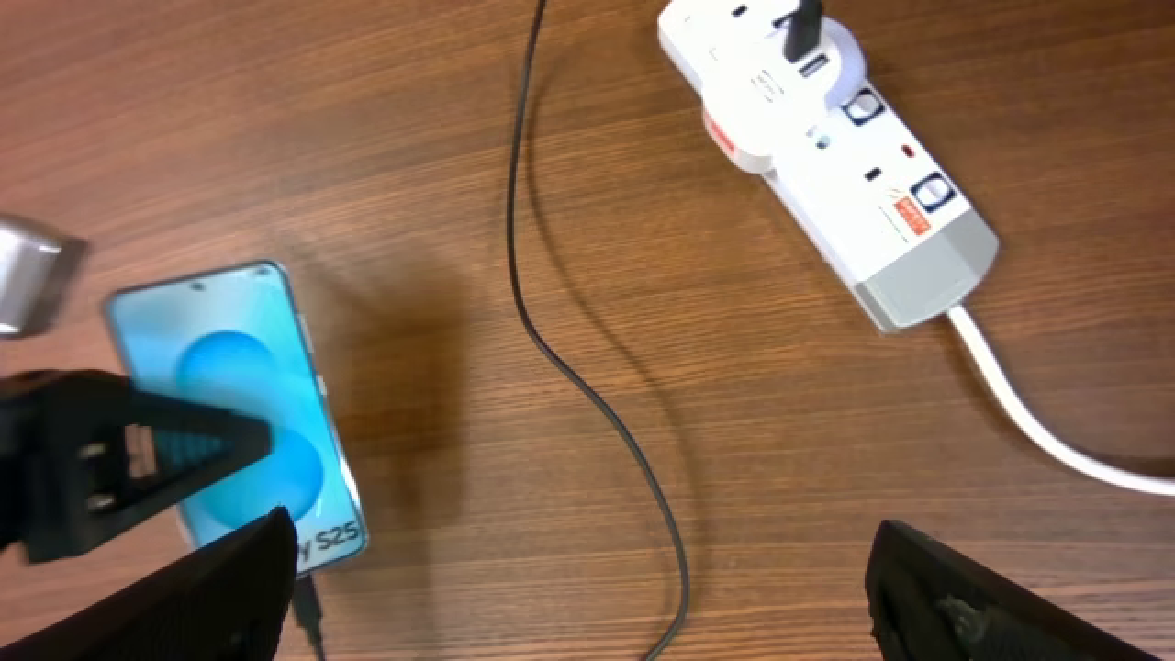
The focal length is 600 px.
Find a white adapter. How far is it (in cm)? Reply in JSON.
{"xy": [801, 122], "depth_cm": 26.4}
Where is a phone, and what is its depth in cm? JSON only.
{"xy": [206, 327], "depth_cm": 25.0}
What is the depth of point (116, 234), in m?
0.396
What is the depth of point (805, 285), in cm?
31.3
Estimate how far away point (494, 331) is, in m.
0.341
